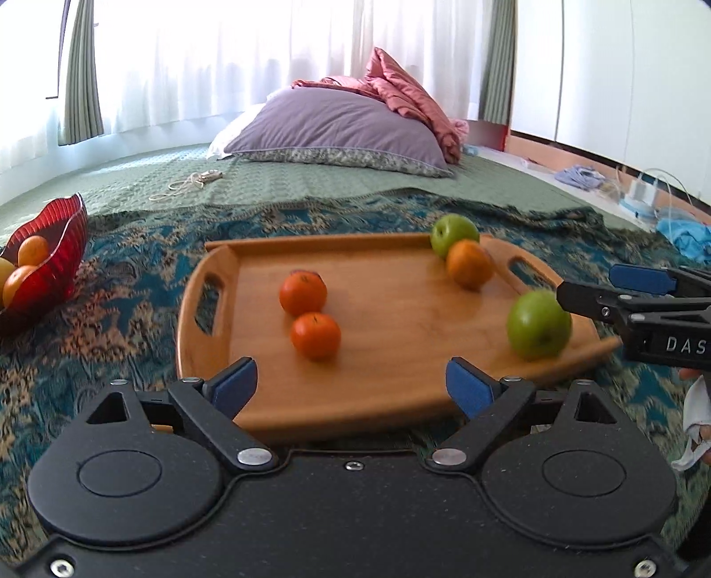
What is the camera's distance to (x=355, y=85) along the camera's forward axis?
1.067 metres

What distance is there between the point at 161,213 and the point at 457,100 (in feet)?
5.341

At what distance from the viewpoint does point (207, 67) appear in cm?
122.6

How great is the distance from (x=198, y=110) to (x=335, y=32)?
2.490 ft

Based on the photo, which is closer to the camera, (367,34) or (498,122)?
(367,34)

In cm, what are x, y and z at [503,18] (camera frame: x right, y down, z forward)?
(82.8, -145.2, 125.9)

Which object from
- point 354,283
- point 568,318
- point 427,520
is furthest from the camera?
point 354,283

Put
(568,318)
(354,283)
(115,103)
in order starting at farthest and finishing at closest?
1. (115,103)
2. (354,283)
3. (568,318)

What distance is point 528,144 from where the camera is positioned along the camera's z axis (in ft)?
4.640

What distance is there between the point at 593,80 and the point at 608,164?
1.192 ft

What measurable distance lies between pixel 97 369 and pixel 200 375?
0.366ft

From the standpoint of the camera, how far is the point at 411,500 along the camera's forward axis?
1.90 inches

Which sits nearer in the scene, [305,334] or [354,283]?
[305,334]

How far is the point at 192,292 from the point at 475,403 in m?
0.223

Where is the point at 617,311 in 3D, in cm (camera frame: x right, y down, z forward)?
(12.6, 1.5, 12.1)

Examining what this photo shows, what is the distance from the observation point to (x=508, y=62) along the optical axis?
137.3 cm

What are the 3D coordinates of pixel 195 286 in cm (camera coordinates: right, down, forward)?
(-13.1, 0.5, 25.3)

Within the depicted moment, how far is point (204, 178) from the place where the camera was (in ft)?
2.389

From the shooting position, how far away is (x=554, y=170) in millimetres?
1171

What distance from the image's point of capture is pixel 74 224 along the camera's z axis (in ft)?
0.839

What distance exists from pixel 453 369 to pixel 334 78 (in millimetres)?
1336

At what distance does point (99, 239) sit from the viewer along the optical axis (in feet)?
1.377

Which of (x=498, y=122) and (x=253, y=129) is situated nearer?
(x=253, y=129)
